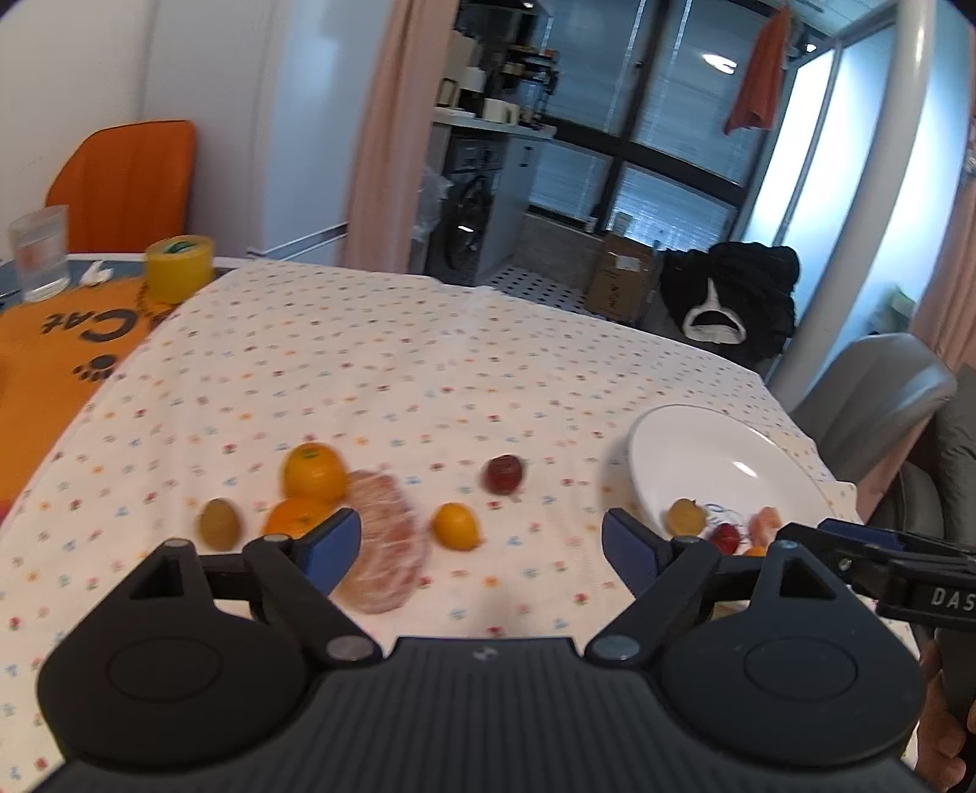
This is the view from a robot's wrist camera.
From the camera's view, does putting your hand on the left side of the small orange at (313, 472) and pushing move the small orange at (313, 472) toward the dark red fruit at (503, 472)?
yes
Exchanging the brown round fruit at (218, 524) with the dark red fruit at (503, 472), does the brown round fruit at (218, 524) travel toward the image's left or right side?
right
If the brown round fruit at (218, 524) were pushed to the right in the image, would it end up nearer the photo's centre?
yes
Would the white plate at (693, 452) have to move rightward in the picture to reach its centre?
no
